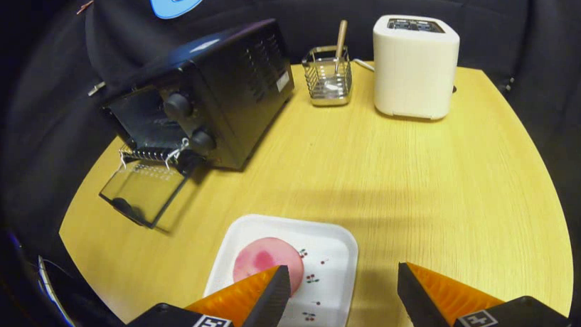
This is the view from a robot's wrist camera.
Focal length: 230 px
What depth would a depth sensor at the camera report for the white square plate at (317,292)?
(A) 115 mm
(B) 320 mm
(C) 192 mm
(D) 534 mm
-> C
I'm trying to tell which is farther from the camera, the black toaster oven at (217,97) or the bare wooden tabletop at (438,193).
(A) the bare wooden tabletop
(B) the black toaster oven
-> B
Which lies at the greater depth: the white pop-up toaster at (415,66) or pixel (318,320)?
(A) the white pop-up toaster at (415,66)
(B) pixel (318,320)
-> A
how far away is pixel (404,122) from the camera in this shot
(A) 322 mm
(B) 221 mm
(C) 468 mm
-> A
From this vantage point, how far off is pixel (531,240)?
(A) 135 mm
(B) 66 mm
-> A
